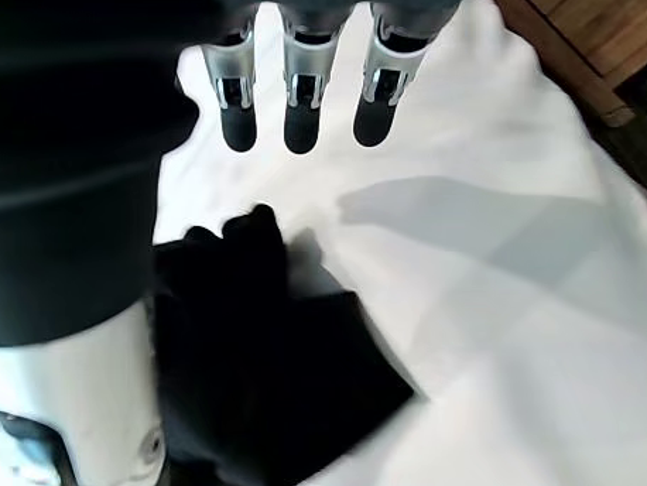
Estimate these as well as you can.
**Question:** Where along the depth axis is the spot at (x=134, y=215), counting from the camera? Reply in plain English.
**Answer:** The camera is 6.9 cm from the spot at (x=134, y=215).

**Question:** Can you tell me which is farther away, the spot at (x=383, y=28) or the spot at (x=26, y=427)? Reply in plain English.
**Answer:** The spot at (x=383, y=28) is the more distant one.

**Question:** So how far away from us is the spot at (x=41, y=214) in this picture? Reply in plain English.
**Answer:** Approximately 5.7 cm.

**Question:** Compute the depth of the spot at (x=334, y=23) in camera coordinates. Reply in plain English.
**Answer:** Close to 11.6 cm.

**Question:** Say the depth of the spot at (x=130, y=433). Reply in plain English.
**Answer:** It's roughly 8.9 cm from the lens.

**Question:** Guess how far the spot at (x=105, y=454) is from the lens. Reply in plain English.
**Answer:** I'd say 8.5 cm.

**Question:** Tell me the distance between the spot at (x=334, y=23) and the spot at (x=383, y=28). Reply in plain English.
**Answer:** Roughly 1.3 cm.

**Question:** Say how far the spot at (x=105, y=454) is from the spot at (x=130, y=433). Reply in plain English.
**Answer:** About 0.6 cm.

